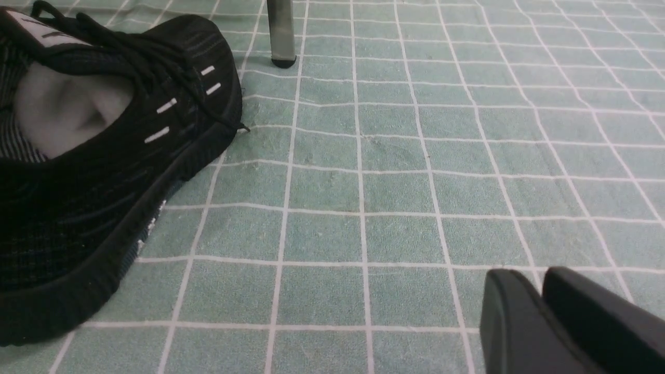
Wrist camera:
depth to the knit sneaker at pixel column 103, row 156 = 21.6 centimetres
camera distance the spot at column 294, row 53 minus the spot at column 638, row 280 = 14.7 centimetres
the shelf leg at pixel column 280, row 36 depth value = 40.7 centimetres
